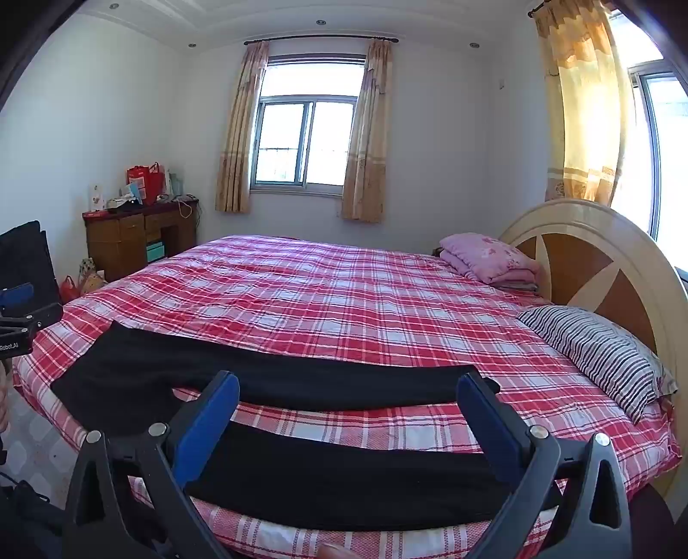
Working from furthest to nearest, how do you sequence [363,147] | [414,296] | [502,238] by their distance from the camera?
1. [363,147]
2. [502,238]
3. [414,296]

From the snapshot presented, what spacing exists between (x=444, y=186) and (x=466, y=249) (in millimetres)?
1196

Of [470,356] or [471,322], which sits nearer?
[470,356]

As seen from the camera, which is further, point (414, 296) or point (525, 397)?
point (414, 296)

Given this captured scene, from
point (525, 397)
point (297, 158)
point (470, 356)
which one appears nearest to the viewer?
point (525, 397)

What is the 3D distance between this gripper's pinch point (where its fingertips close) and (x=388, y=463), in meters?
0.248

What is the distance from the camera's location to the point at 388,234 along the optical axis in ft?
7.935

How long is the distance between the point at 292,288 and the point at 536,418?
78.5 cm

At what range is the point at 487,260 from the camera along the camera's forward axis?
117.2cm

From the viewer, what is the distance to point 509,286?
1140 mm

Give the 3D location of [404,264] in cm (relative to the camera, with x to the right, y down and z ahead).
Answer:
(31.1, -16.7, 138.0)

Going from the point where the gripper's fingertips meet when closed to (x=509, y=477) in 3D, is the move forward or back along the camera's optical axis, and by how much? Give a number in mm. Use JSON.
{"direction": "back", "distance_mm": 74}

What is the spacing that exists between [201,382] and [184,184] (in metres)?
2.879

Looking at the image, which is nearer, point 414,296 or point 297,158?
point 414,296

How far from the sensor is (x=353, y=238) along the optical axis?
246.6cm

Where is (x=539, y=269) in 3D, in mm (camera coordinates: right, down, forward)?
(1057, -141, 1161)

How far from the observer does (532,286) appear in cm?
116.4

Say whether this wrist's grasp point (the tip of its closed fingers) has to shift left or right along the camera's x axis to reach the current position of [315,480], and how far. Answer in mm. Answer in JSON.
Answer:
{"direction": "left", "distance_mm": 39}

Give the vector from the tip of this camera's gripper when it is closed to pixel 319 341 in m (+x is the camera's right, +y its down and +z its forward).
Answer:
(-0.062, 0.067, 0.465)

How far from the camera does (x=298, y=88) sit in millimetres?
2037

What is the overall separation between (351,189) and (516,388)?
6.981 feet

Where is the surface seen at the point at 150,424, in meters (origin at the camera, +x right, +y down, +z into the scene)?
(-0.303, 0.198, 0.287)

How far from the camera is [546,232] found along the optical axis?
3.690 ft

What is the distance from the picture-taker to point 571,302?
0.904 metres

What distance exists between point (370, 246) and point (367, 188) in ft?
1.826

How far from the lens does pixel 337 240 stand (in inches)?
97.95

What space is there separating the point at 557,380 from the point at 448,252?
1.179 metres
